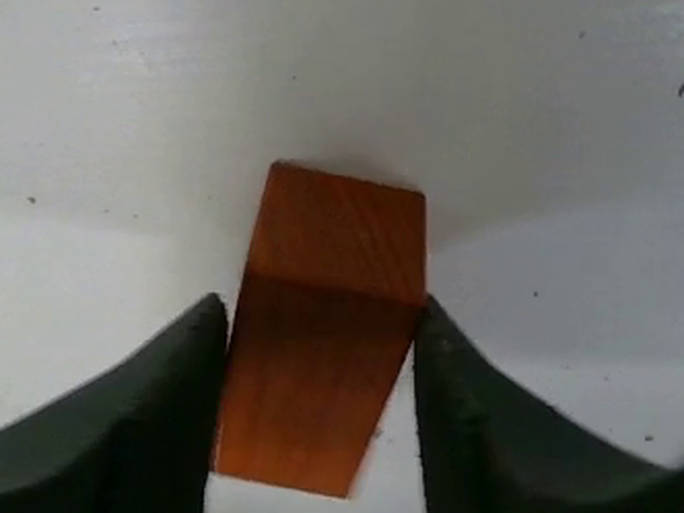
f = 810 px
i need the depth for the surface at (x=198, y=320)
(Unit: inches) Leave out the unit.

5.1

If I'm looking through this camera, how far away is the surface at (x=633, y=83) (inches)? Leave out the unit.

5.2

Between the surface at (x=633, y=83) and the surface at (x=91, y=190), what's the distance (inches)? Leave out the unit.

4.0

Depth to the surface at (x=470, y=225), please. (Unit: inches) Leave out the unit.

6.1

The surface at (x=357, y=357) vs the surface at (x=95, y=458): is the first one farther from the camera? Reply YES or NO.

YES.

